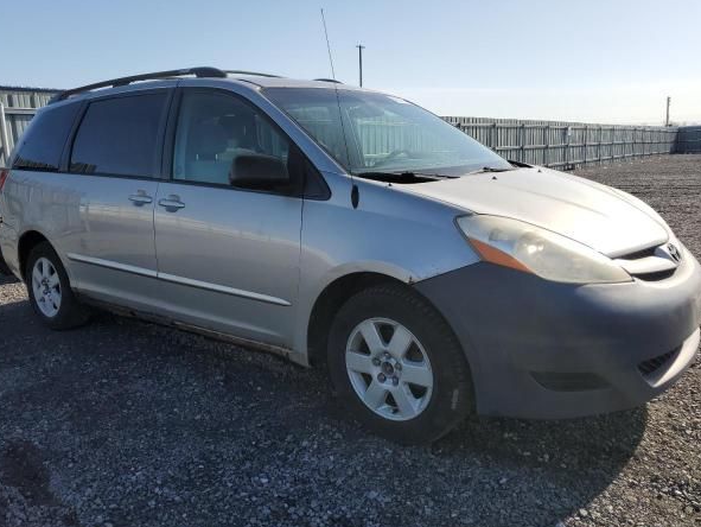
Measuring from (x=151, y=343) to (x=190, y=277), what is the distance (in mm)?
1185

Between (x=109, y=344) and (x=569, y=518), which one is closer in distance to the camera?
(x=569, y=518)

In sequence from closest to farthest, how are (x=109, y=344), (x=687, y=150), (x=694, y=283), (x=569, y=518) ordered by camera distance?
(x=569, y=518), (x=694, y=283), (x=109, y=344), (x=687, y=150)

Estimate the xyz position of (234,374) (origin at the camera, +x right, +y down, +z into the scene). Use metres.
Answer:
(-0.75, 0.71, 3.96)

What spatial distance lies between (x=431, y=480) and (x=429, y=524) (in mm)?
306

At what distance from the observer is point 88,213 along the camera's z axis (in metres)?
4.29

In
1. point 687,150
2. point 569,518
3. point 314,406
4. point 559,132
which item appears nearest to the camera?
point 569,518

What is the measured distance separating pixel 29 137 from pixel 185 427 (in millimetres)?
3197

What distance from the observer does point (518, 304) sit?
2.51 meters

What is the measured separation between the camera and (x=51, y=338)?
4.79 metres

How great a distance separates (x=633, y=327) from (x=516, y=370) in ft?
1.65

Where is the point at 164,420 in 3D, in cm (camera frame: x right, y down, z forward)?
(-101, 85, 335)

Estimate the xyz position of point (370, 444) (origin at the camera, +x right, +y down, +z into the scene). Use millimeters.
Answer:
(99, 889, 3037)

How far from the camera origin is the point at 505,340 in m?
2.56

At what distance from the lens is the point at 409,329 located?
9.18 ft

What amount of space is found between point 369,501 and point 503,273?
3.61ft

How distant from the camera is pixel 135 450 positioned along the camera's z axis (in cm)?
304

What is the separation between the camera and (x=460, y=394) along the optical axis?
8.96 feet

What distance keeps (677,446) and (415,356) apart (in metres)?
1.31

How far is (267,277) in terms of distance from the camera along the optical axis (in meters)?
3.28

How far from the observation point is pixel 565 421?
3.18 metres

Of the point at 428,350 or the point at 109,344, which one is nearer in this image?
the point at 428,350

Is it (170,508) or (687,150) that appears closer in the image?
(170,508)
